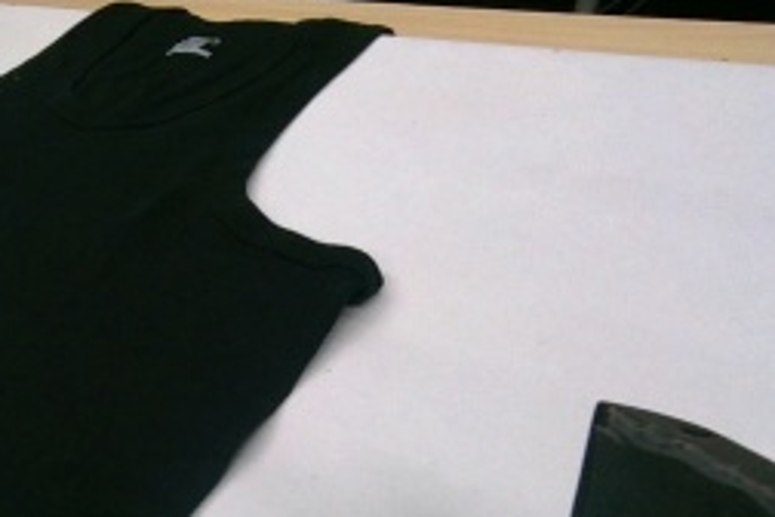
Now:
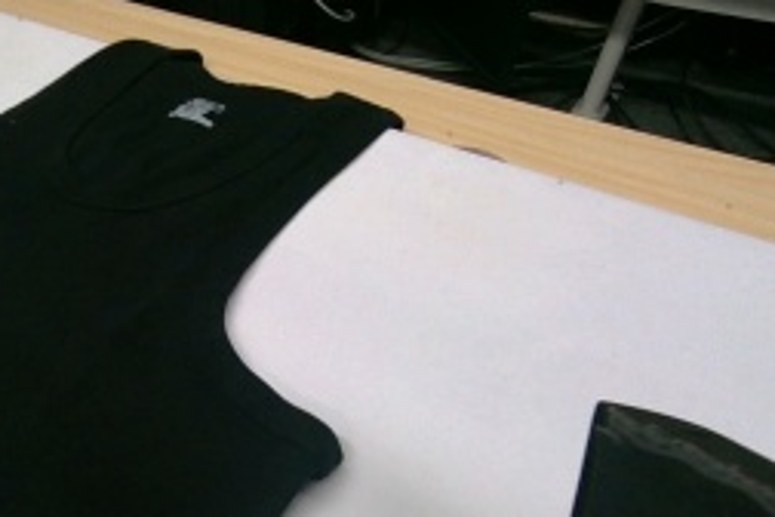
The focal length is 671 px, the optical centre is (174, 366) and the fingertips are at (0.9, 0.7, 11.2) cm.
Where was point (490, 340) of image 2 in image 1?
[509, 176]
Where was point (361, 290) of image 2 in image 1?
[377, 155]
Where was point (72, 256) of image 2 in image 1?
[88, 167]
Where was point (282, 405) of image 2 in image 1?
[318, 246]
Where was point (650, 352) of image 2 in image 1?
[669, 165]
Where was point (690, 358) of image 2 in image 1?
[712, 164]
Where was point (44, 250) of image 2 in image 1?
[60, 166]
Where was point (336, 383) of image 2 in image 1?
[365, 228]
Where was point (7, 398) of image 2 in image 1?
[38, 283]
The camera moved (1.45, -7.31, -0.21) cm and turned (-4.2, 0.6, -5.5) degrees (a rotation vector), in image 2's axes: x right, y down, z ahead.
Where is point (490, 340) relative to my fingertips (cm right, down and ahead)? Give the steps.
In image 1: (509, 176)
Lens distortion: small
With the camera's turn undone = (509, 176) rotated by (4.2, -0.6, 5.5) degrees = (527, 157)
Disparity in y = 157 − 340 = -183 px
Pixels from centre = 157 − 366 = -209 px
Depth = (focal length × move down − pixels from centre × move ahead) ÷ disparity = (671 × (-7.31) − (-209) × (-0.21)) ÷ (-183) = (-4905.01 − 43.89) ÷ (-183) = -4948.9 ÷ (-183) = 27.0 cm
Right of the camera = (x − centre x) × depth ÷ focal length = (490 − 174) × 27.0 ÷ 671 = 12.7 cm
Down from the camera = (y − centre y) × depth ÷ focal length = (340 − 366) × 27.0 ÷ 671 = -1.0 cm
Offset = (right, down, depth) − fingertips = (12.7, -1.0, 27.0) − (0.9, 0.7, 11.2) = (11.8, -1.7, 15.8) cm
Between the fingers? no
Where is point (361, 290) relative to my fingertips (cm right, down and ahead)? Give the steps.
In image 1: (377, 155)
Lens distortion: small
With the camera's turn undone = (377, 155) rotated by (4.2, -0.6, 5.5) degrees = (396, 121)
Disparity in y = 121 − 290 = -169 px
Pixels from centre = 121 − 366 = -245 px
Depth = (focal length × move down − pixels from centre × move ahead) ÷ disparity = (671 × (-7.31) − (-245) × (-0.21)) ÷ (-169) = (-4905.01 − 51.45) ÷ (-169) = -4956.46 ÷ (-169) = 29.3 cm
Right of the camera = (x − centre x) × depth ÷ focal length = (361 − 174) × 29.3 ÷ 671 = 8.2 cm
Down from the camera = (y − centre y) × depth ÷ focal length = (290 − 366) × 29.3 ÷ 671 = -3.3 cm
Offset = (right, down, depth) − fingertips = (8.2, -3.3, 29.3) − (0.9, 0.7, 11.2) = (7.3, -4.0, 18.1) cm
Between the fingers? no
